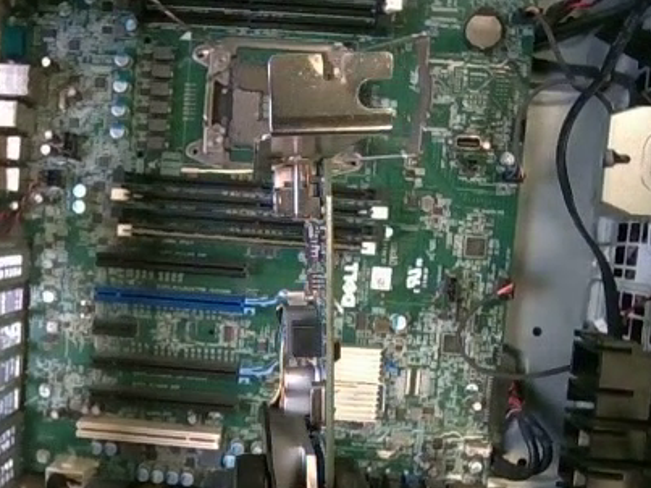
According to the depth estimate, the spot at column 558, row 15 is 38 centimetres from the camera.
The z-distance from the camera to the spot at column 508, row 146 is 38 centimetres.
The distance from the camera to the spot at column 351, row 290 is 38 centimetres.
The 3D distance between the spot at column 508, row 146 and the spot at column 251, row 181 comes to 15 centimetres.
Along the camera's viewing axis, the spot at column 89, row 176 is 37 centimetres out.
